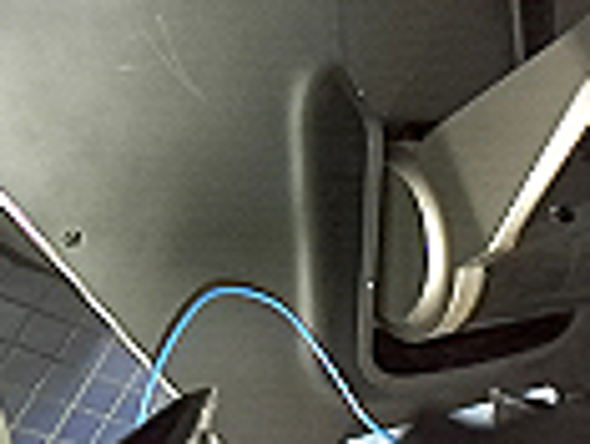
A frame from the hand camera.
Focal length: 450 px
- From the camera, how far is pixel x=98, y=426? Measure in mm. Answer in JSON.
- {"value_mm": 610}
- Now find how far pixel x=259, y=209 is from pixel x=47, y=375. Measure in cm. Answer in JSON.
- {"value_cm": 45.3}
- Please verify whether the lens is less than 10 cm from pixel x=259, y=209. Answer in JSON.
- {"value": false}
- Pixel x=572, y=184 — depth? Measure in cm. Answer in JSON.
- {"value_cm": 21.7}
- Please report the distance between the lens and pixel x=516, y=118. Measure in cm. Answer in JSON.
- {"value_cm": 22.0}
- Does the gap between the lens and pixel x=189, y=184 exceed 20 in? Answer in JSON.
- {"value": false}
